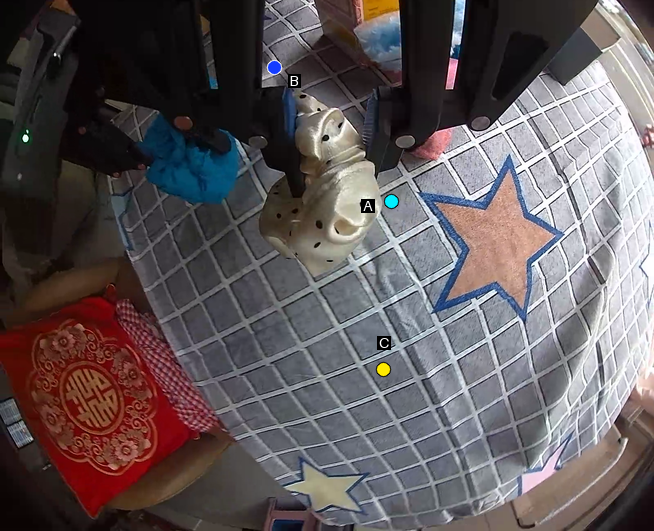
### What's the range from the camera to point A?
20 cm

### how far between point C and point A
15 cm

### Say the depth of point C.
21 cm

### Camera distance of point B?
21 cm

